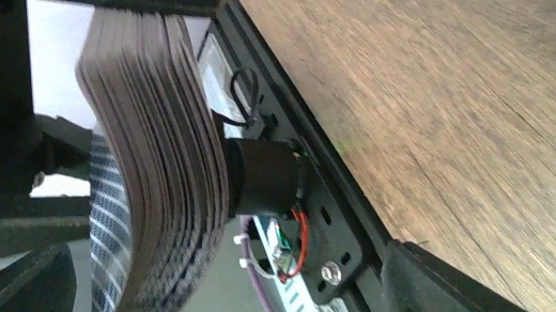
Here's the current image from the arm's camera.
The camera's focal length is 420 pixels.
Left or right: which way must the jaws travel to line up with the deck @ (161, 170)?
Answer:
Relative to the end effector, the deck @ (161, 170) falls on the left.
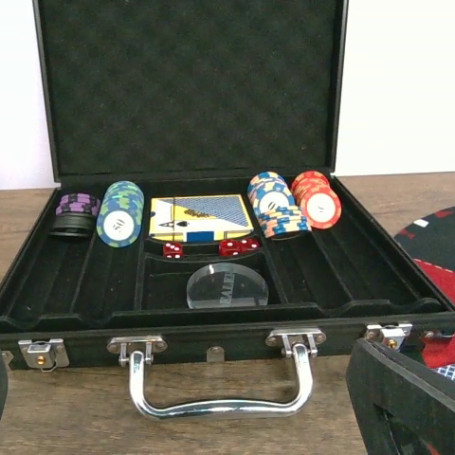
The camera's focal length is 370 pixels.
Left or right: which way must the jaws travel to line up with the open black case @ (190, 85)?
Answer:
Relative to the end effector, the open black case @ (190, 85) falls on the right.
